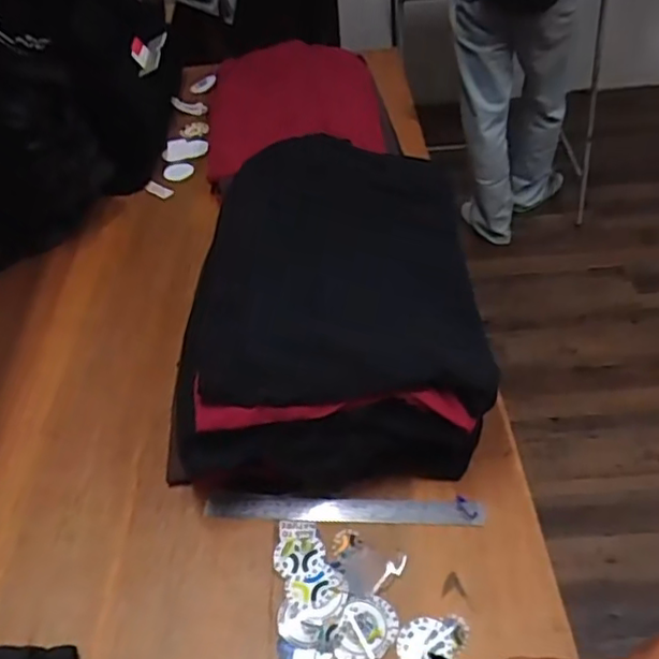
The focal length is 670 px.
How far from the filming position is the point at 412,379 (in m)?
0.725

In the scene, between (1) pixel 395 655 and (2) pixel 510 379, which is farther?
(2) pixel 510 379

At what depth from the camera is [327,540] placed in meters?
0.758

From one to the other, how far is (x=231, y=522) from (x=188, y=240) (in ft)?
1.744

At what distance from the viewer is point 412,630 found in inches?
27.24

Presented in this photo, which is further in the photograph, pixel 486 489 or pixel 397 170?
pixel 397 170

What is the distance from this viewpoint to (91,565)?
770 mm

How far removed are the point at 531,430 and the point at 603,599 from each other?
43.1cm

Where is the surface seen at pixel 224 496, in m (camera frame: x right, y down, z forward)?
(-0.124, 0.197, 0.797)

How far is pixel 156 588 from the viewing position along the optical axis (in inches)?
28.95

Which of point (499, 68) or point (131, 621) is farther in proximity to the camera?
point (499, 68)

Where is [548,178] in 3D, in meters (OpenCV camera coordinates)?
(0.733, -0.504, 2.234)

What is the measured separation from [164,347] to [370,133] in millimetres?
659

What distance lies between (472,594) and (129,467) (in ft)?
1.477

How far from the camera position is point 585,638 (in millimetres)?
1394

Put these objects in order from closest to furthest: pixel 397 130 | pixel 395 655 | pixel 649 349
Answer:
pixel 395 655 < pixel 397 130 < pixel 649 349

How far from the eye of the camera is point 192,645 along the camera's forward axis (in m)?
0.695

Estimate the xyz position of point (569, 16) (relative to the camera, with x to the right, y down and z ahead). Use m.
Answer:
(0.636, -0.830, 1.768)

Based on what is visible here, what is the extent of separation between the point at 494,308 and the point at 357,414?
4.478 feet

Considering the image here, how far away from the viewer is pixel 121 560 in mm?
759

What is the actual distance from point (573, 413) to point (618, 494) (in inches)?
9.45

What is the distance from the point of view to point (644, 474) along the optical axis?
1.646 metres

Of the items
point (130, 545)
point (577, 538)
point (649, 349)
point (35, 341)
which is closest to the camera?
point (130, 545)
